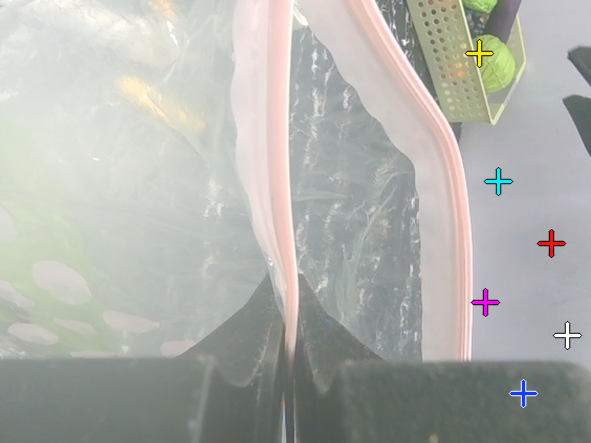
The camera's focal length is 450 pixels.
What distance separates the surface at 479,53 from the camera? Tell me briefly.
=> About 73.7 centimetres.
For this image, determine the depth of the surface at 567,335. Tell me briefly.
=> The surface at 567,335 sits about 72.9 centimetres away.
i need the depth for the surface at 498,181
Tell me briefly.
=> It's 84.4 centimetres away.
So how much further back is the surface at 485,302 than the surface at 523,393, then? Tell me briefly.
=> I'd say 79.4 centimetres.
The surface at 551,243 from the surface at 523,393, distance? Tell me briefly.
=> Around 84.8 centimetres, point to point.
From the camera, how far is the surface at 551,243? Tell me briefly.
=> The camera is 76.8 centimetres from the surface at 551,243.
